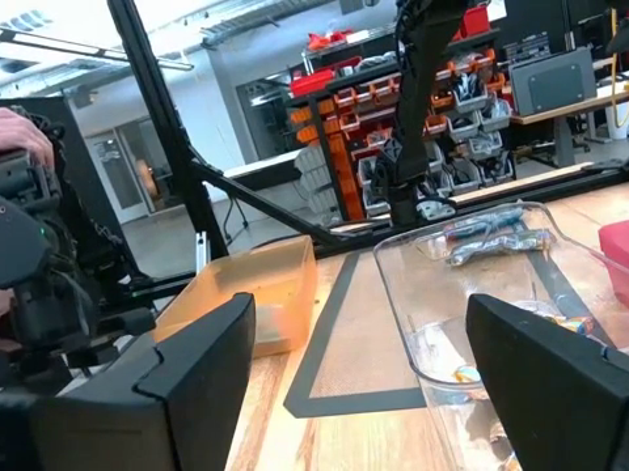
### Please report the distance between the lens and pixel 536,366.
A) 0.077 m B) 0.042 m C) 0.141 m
A)

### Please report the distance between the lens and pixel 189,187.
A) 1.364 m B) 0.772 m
B)

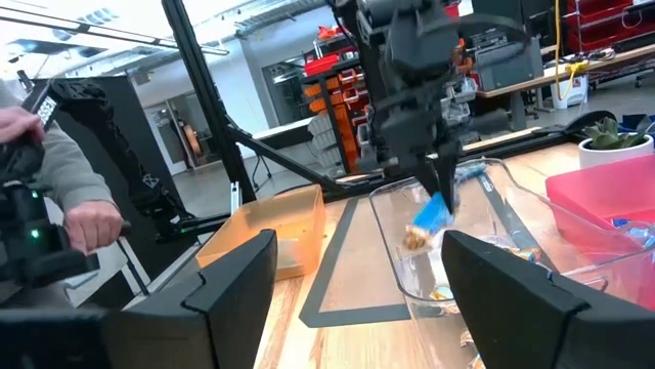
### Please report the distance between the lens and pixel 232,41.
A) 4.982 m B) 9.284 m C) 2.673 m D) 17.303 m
A)

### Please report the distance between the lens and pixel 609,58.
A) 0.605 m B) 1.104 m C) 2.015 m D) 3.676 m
C)

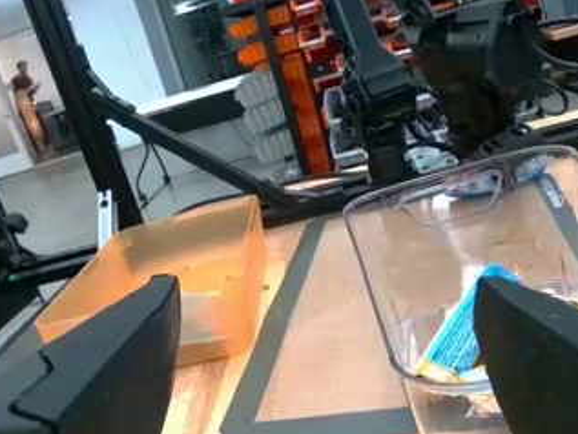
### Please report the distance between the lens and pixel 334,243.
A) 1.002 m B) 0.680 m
B)

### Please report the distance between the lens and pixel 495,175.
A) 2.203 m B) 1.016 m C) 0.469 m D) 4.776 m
C)

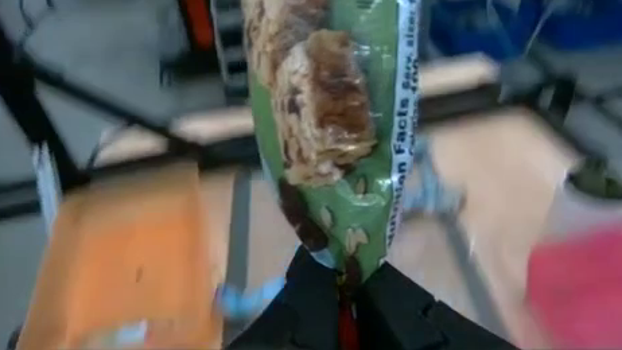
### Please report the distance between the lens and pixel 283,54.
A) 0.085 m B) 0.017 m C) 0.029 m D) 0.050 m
A)

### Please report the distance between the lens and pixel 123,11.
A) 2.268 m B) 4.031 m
B)

